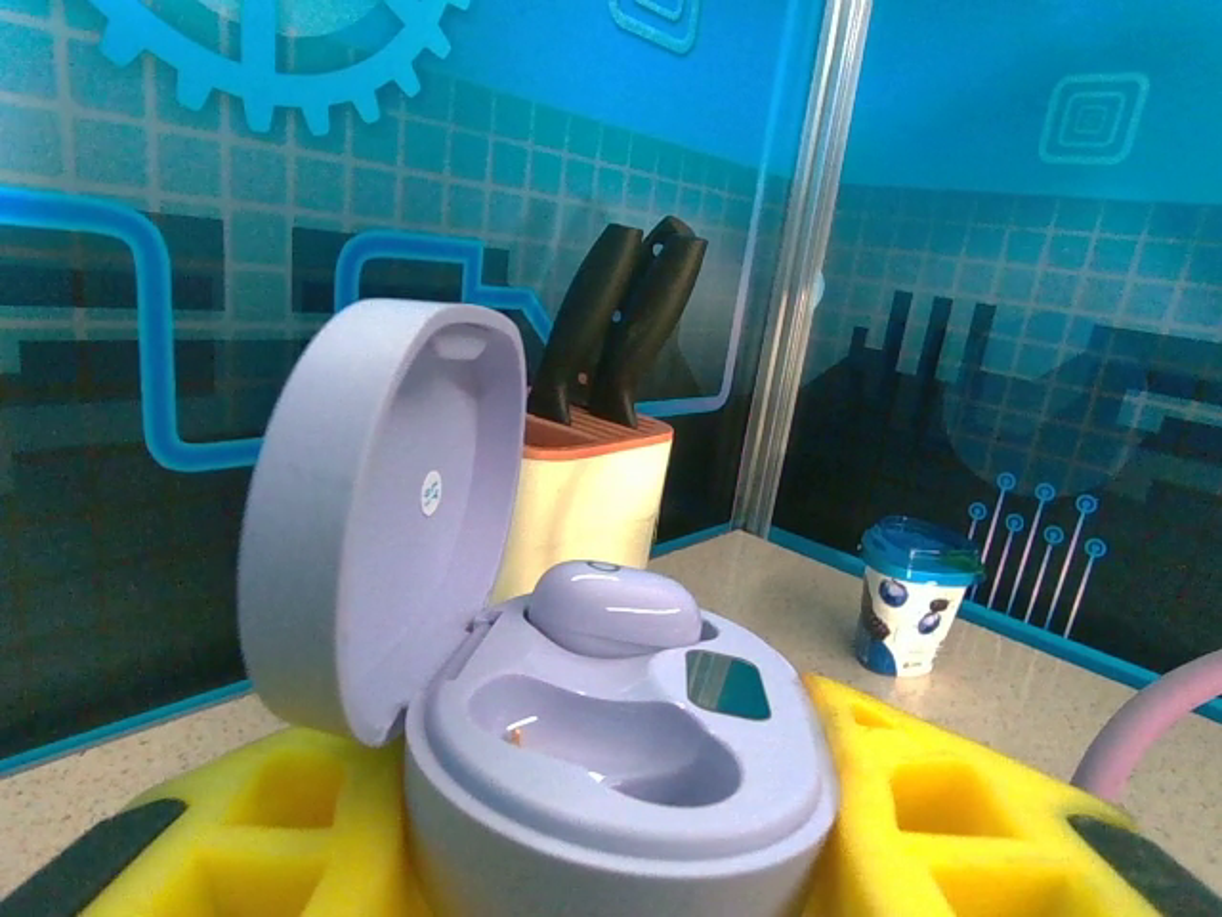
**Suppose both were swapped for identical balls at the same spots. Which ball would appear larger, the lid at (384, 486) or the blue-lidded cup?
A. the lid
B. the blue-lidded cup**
A. the lid

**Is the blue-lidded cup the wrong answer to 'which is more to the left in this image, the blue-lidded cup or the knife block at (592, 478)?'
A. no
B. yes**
B. yes

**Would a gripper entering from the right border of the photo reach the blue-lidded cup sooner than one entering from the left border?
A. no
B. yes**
B. yes

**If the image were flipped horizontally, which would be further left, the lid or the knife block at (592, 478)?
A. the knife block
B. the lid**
A. the knife block

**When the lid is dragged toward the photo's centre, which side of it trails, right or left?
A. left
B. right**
A. left

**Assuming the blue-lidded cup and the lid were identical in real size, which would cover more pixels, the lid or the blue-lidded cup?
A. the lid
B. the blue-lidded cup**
A. the lid

